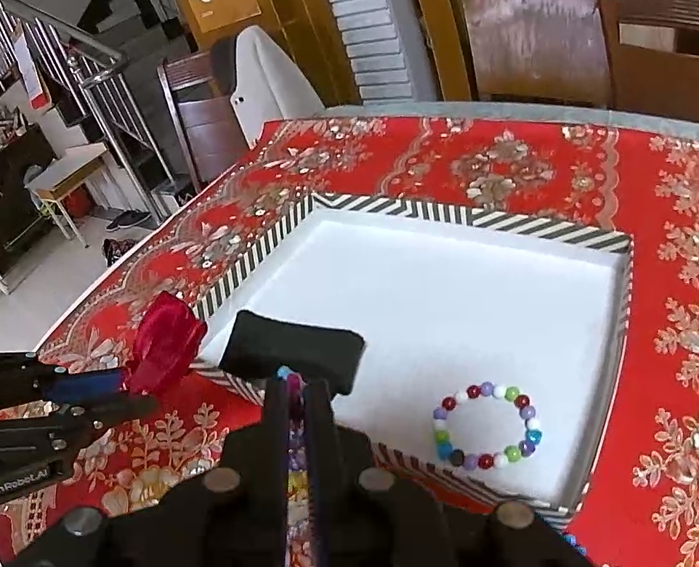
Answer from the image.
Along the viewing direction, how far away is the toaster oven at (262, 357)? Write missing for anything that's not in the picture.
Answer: missing
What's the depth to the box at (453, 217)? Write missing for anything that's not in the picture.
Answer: 39.6 centimetres
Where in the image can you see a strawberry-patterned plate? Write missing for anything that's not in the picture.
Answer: missing
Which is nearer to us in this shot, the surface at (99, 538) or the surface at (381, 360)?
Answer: the surface at (99, 538)
